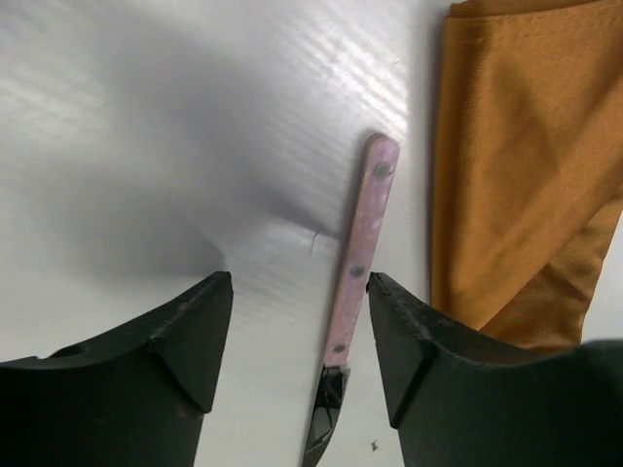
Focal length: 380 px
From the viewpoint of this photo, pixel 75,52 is 10 centimetres away.
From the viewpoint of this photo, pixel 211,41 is 11 centimetres away.
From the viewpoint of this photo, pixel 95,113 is 11 centimetres away.
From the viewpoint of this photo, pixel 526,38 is 11 centimetres away.
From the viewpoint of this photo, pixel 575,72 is 12 centimetres away.
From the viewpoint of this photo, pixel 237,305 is 16 centimetres away.
